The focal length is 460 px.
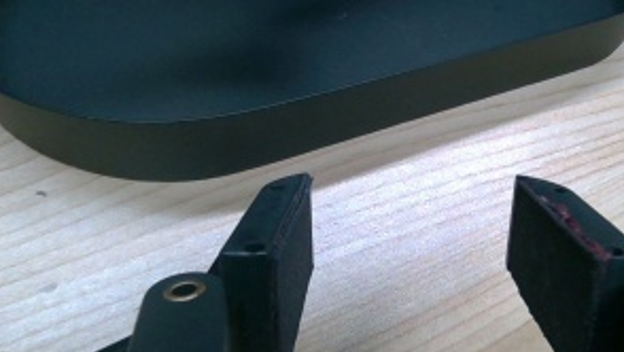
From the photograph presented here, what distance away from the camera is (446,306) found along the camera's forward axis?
0.430ft

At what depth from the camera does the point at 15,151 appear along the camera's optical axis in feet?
0.509

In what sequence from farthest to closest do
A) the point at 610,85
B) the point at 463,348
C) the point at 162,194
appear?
the point at 610,85, the point at 162,194, the point at 463,348

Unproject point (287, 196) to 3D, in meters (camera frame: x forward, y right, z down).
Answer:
(0.092, -0.005, 0.004)

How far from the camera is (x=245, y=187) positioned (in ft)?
0.495

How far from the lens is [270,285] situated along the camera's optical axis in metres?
0.073

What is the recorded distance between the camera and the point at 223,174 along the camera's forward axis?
6.00 inches

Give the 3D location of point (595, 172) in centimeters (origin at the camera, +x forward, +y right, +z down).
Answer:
(15.9, 10.4, -0.1)

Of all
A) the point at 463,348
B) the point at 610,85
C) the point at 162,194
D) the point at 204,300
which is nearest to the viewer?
the point at 204,300

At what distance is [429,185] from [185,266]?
0.081m

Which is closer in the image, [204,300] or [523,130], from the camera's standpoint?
[204,300]

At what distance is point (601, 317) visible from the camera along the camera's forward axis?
0.066 metres

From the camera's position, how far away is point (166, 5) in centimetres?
19.3

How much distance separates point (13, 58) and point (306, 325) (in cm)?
13.8

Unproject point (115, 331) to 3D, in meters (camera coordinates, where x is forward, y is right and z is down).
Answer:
(0.126, -0.051, 0.041)

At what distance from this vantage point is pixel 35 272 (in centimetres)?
13.4

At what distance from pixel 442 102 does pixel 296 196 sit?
9.4cm

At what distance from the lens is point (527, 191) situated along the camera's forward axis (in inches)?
3.45

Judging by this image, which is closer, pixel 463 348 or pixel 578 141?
pixel 463 348

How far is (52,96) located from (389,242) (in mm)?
123

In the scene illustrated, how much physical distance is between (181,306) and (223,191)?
0.086 m

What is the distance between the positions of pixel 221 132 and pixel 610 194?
0.443 ft
